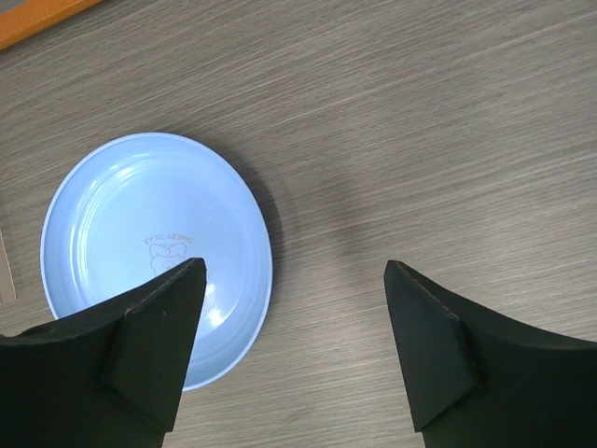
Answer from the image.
Give me the range from the camera to the surface at (222, 264).
28.9 cm
Would the surface at (167, 22) be more than 60 cm from the camera in this shot? Return a boolean.
false
If I'm looking through this camera, how far away is the surface at (8, 148)?
32.7 cm
At what distance from the camera does the surface at (102, 110) appear?
30.6 cm
What's the spatial distance between the surface at (164, 96) and the surface at (102, 110)?
5.9 cm
Please report the distance between the lens and the surface at (393, 418).
27.5 cm
Looking at this photo, what's the depth of the surface at (418, 249)?
26.3 cm
